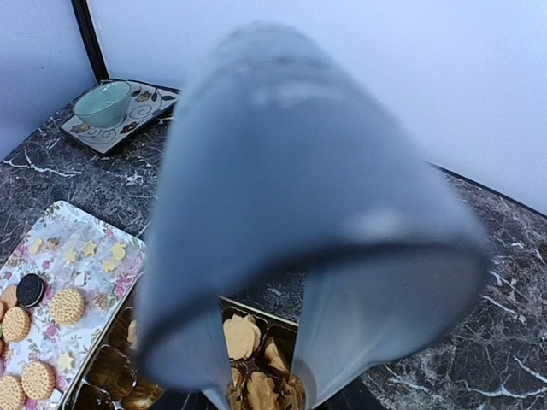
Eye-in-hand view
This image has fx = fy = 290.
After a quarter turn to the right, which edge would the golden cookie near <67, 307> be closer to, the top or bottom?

Top

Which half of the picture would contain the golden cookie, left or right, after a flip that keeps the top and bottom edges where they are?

Right

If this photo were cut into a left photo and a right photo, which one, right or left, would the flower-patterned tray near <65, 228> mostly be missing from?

Right

